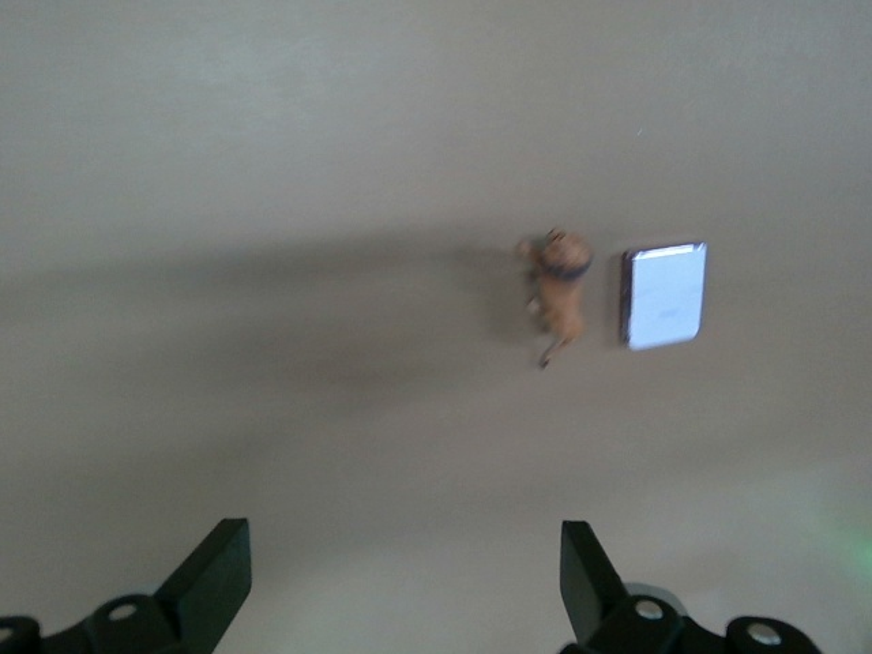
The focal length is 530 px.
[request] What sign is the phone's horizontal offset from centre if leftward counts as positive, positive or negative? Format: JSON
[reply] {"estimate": "negative"}
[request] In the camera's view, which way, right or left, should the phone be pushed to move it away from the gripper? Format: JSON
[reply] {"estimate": "right"}
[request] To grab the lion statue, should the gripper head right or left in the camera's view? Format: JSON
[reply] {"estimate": "right"}
